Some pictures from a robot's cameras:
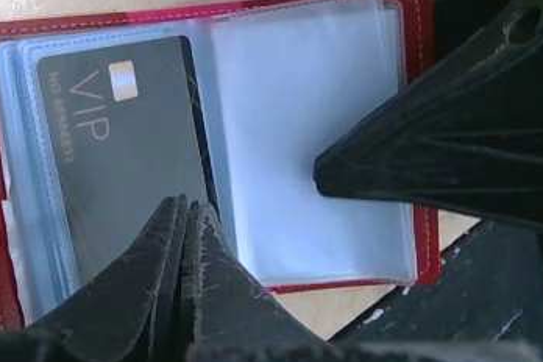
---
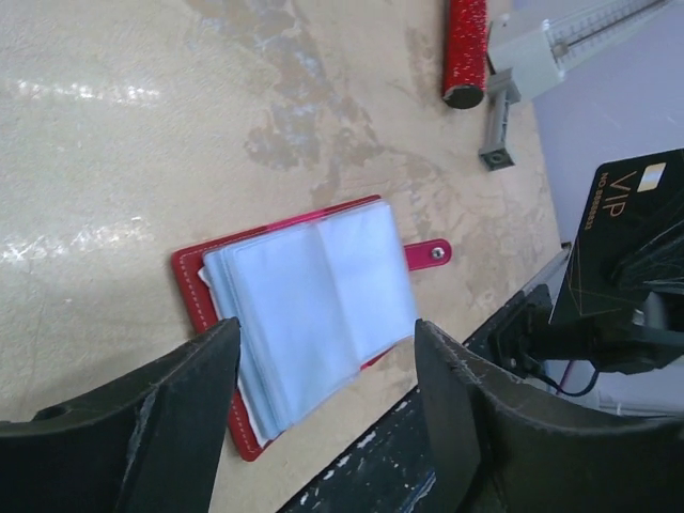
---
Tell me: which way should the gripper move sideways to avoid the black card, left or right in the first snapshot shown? Right.
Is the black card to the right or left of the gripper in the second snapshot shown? Right.
